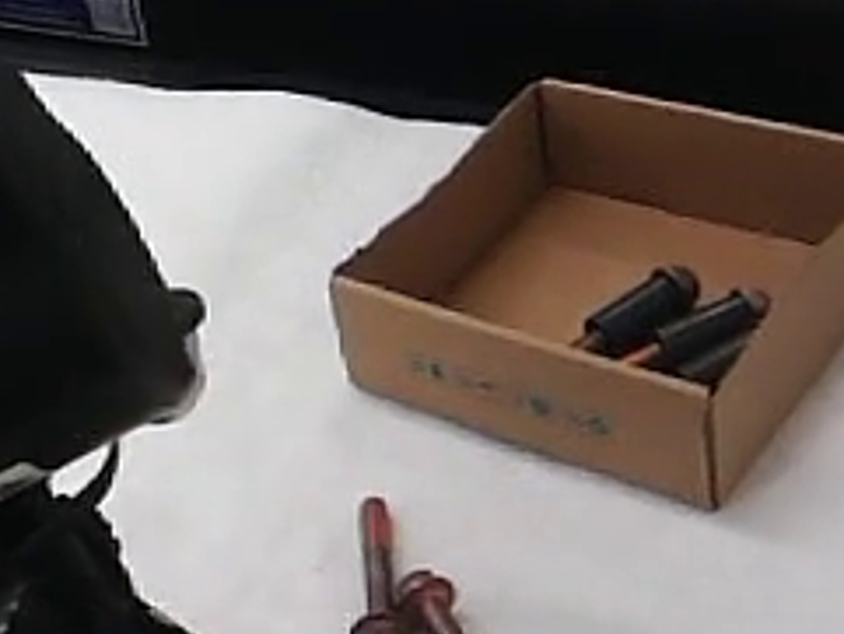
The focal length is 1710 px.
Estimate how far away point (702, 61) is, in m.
0.745
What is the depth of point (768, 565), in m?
0.532
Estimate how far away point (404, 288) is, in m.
0.644
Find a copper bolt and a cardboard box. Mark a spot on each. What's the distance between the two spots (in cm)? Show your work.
Copper bolt: pixel (422, 593), depth ≈ 53.5 cm
Cardboard box: pixel (586, 190), depth ≈ 69.9 cm
Difference in the image plane ≈ 16.2 cm
Depth difference = 69.9 − 53.5 = 16.4 cm
Distance = √(difference in the image plane² + depth difference²) = √(16.2² + 16.4²) = 23.1 cm
